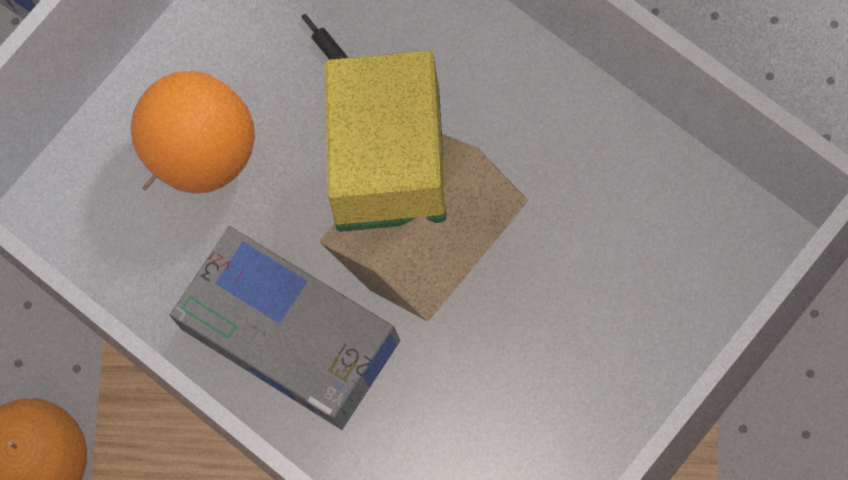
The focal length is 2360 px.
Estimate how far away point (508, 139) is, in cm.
131.2
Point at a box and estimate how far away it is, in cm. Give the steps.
Position in the image: (427, 247)
Opposite edges: (367, 286), (488, 160)
Size in the image = sqrt((488 - 367)**2 + (286 - 160)**2) = 175 px
Real size ~ 9.8 cm
Depth = focal length * real size / size in the image = 2360 * 9.8 / 175 = 132.2 cm
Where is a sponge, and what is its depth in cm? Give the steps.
Position in the image: (384, 140)
Opposite edges: (378, 55), (388, 226)
Size in the image = sqrt((388 - 378)**2 + (226 - 55)**2) = 171 px
Real size ~ 9.4 cm
Depth = focal length * real size / size in the image = 2360 * 9.4 / 171 = 129.7 cm
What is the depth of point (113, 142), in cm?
133.3
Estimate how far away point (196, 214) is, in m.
1.317
